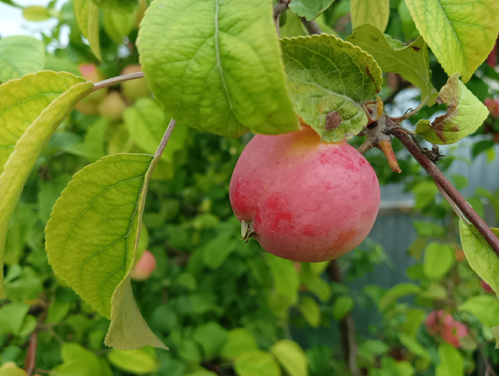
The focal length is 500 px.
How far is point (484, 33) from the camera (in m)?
0.17
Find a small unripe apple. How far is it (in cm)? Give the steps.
Pixel: (304, 195)
Opposite edges: (232, 176), (376, 215)
Size in the image = sqrt((376 - 232)^2 + (215 - 176)^2) = 149 px
True size ≈ 5.0 cm
Depth = focal length * true size / size in the image = 500 * 5.0 / 149 = 16.8 cm
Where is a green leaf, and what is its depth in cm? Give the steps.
Pixel: (104, 241)
Opposite edges: (97, 161), (112, 346)
Size in the image = sqrt((112 - 97)^2 + (346 - 161)^2) = 186 px
True size ≈ 6.2 cm
Depth = focal length * true size / size in the image = 500 * 6.2 / 186 = 16.7 cm
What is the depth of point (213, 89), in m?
0.13
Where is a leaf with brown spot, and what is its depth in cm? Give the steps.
Pixel: (454, 115)
Opposite edges: (431, 142), (471, 92)
Size in the image = sqrt((471 - 431)^2 + (142 - 92)^2) = 64 px
True size ≈ 2.2 cm
Depth = focal length * true size / size in the image = 500 * 2.2 / 64 = 17.2 cm
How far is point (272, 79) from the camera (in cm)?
12.5
